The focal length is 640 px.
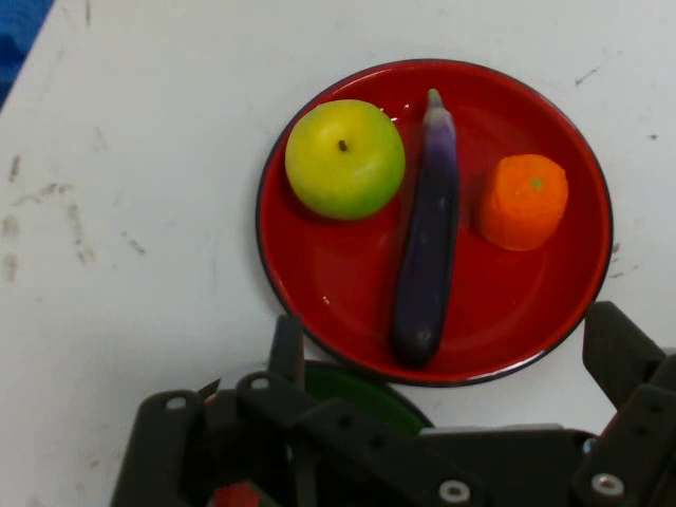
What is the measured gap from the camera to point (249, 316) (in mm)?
452

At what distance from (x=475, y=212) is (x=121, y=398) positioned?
0.277m

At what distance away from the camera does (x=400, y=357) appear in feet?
1.336

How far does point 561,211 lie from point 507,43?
181 mm

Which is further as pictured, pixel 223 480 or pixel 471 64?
pixel 471 64

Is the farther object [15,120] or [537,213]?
[15,120]

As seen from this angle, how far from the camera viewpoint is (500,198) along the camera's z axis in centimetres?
42.6

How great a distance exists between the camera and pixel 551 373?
431mm

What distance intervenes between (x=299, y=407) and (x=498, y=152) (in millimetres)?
401

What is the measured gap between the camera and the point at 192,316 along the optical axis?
0.454 meters

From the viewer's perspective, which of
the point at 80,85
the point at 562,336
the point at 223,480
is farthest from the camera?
the point at 80,85

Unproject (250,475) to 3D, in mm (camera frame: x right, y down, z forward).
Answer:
(-18, 47, 135)

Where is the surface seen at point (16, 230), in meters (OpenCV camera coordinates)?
(-0.242, -0.016, 0.484)

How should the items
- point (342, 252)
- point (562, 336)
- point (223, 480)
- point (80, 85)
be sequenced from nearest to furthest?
point (223, 480), point (562, 336), point (342, 252), point (80, 85)

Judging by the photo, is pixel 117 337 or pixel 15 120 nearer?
pixel 117 337

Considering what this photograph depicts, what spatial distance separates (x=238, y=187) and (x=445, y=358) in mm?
202

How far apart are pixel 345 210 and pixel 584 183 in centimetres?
16.9

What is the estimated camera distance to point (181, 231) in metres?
0.479

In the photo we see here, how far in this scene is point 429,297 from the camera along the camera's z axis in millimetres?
408

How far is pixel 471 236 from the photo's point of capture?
1.529ft

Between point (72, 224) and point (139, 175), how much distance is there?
6.2cm

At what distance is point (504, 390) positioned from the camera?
0.428m

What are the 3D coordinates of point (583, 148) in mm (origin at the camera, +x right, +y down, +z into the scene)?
(172, -74, 453)
